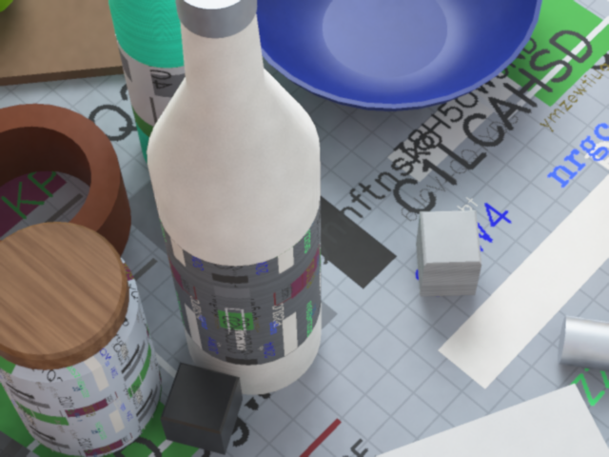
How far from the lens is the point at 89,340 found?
586 mm

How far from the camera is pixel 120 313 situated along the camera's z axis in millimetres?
596

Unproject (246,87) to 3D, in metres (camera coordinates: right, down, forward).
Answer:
(-0.023, -0.055, 0.505)

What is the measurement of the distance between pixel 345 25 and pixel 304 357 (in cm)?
24.2

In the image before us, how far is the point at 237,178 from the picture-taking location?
533mm

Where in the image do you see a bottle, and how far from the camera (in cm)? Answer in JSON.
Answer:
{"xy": [239, 204], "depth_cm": 54.1}

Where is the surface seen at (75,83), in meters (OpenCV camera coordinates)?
(-0.145, -0.092, 0.816)

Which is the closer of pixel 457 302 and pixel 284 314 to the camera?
pixel 284 314

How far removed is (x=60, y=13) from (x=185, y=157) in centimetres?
33.6

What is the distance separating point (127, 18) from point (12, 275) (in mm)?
147

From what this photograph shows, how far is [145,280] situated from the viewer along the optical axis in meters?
0.74

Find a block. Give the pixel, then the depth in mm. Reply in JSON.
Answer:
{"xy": [448, 253], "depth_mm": 706}

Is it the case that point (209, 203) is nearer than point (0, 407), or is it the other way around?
point (209, 203)

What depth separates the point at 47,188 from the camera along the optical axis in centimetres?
77.7

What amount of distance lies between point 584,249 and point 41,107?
32.7 centimetres

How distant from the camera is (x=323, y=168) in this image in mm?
781

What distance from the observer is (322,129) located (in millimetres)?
796

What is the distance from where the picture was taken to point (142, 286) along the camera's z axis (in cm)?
74.3

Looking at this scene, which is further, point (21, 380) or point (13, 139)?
point (13, 139)
